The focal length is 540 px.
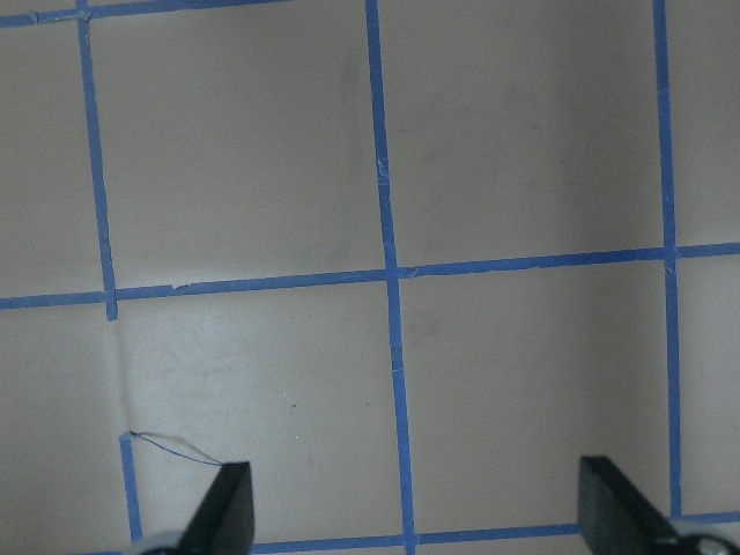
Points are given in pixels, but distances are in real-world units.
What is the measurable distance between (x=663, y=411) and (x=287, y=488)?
0.338 m

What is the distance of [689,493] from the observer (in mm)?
475

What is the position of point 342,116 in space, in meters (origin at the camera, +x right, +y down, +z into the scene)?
(-0.025, -0.136, 0.454)

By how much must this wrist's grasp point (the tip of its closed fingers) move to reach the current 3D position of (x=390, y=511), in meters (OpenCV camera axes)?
(0.004, 0.152, 0.321)

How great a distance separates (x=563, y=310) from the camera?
464 mm

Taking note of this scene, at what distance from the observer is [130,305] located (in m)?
0.470

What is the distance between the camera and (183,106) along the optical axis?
1.495 feet

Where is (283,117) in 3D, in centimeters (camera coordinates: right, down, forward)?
(-7.5, -13.6, 45.5)

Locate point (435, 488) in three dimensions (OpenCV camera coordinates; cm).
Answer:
(5.6, 18.8, 47.9)

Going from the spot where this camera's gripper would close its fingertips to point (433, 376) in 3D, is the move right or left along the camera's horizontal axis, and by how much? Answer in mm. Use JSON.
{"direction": "right", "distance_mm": 41}

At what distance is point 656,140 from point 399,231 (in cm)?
22.9

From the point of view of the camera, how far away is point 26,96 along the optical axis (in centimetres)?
45.7

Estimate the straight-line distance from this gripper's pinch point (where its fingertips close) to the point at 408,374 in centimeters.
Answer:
31.3

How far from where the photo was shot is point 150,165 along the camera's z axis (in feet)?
1.510

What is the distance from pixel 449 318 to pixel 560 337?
0.320 feet

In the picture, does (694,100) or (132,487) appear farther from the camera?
(132,487)

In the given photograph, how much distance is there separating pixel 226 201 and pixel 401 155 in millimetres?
155

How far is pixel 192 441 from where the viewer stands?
18.85 inches

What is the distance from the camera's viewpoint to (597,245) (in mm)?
460

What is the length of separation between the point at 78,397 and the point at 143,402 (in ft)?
0.195

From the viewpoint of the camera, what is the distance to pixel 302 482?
480 mm

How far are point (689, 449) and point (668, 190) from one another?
22.8 centimetres

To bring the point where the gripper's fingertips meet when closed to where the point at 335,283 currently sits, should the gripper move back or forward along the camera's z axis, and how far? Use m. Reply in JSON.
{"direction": "forward", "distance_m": 0.306}
